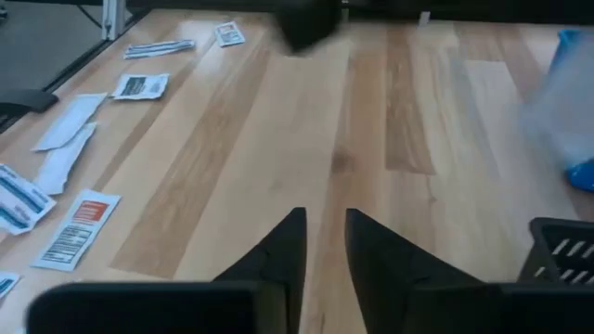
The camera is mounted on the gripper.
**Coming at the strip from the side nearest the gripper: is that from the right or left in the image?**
right

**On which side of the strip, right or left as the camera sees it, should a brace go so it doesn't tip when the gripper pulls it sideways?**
right

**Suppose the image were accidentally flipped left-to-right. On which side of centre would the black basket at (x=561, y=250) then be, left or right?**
left

